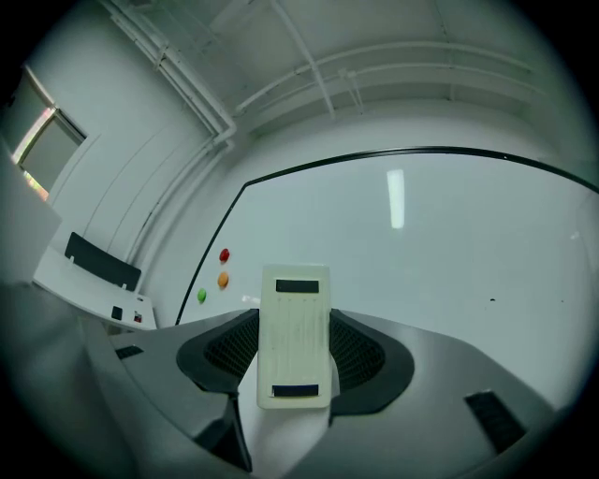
Point to an eraser, then give the depth in cm.
x=292, y=336, 8.4 cm
From the camera, how far is the spot at x=180, y=181? Tell me briefly.
The spot at x=180, y=181 sits 117.9 cm from the camera.
what is distance of the spot at x=215, y=211 to the camera
Use a full sentence.
The estimated depth of the spot at x=215, y=211 from the camera is 122.0 cm.
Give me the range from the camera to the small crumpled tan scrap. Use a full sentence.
I don't see the small crumpled tan scrap anywhere in the frame.
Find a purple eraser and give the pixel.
The camera can't see the purple eraser from here.
